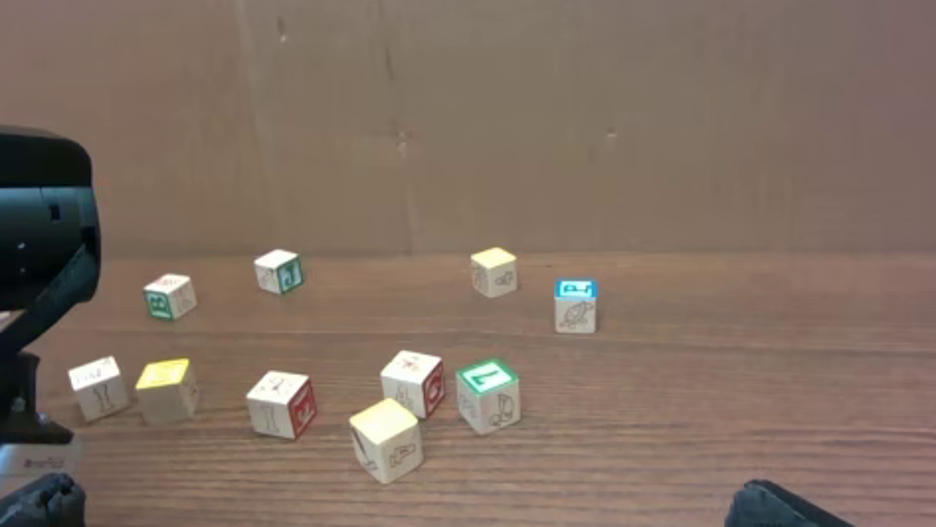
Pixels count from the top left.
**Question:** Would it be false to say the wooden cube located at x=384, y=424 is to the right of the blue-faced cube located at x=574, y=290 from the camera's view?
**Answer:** yes

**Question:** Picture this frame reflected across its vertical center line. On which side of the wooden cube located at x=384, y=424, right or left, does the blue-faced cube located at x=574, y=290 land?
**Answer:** left

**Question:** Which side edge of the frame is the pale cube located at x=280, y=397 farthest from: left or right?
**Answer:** right

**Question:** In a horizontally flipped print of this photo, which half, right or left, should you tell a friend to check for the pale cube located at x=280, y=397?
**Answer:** right

